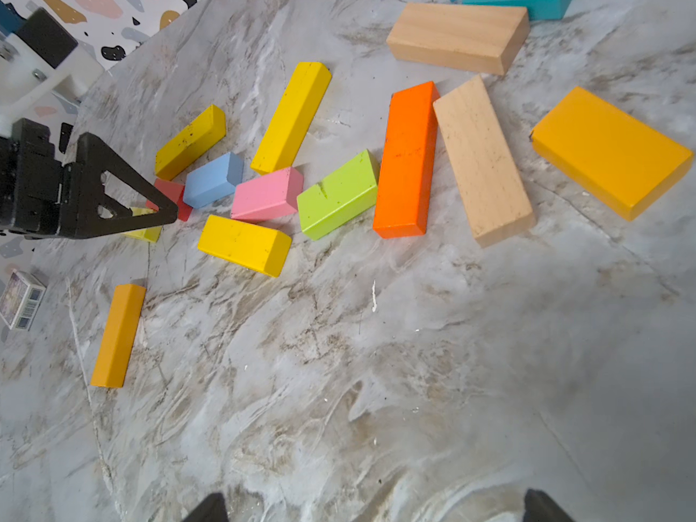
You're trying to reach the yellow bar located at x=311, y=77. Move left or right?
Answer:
I'd say left.
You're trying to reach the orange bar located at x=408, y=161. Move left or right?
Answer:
I'd say right.
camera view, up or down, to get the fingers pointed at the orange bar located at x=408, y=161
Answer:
It has to go up to point at the orange bar located at x=408, y=161.
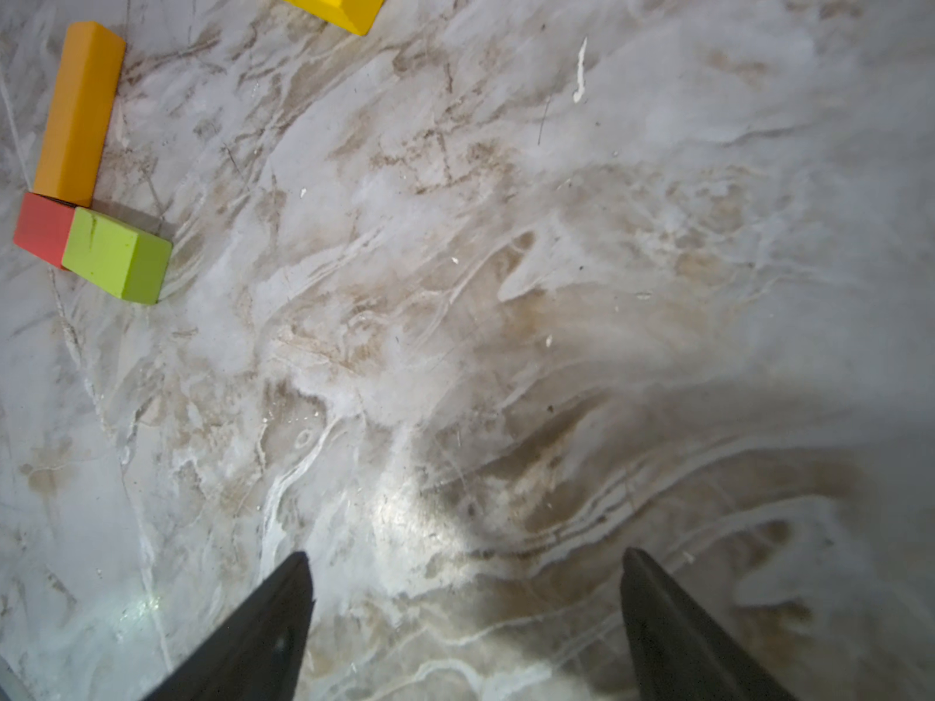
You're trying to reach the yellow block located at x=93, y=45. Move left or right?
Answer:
I'd say left.
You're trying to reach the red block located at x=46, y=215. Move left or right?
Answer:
I'd say left.
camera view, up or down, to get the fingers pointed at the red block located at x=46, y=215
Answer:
It has to go up to point at the red block located at x=46, y=215.
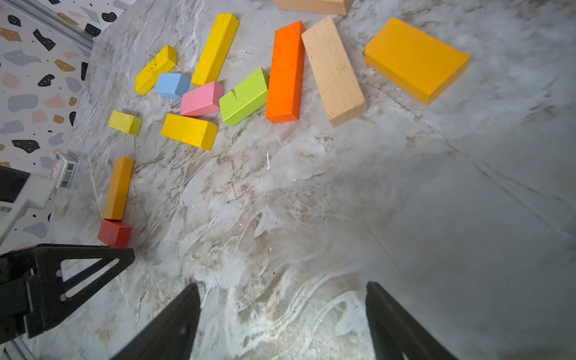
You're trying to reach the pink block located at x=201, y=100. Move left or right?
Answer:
I'd say left.
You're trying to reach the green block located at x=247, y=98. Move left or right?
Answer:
I'd say left.
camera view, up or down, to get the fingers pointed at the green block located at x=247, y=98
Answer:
It has to go up to point at the green block located at x=247, y=98.
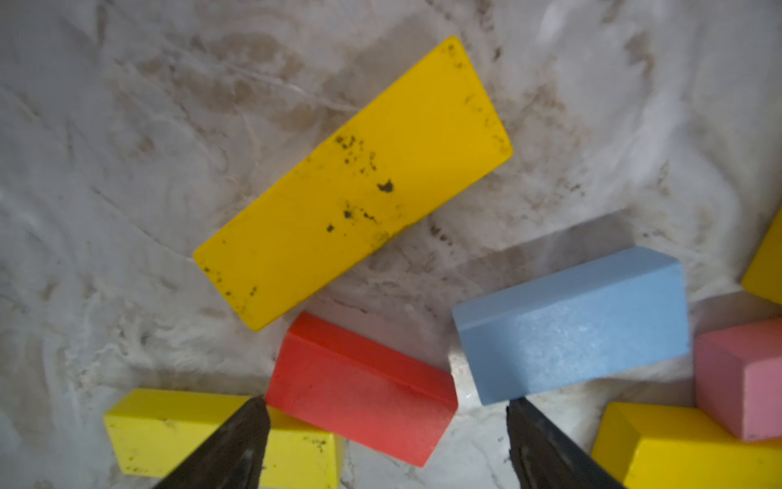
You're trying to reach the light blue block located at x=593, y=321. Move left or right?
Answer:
I'd say right.
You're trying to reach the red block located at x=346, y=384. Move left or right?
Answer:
I'd say left.
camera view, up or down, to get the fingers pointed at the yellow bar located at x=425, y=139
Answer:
It has to go up to point at the yellow bar located at x=425, y=139.
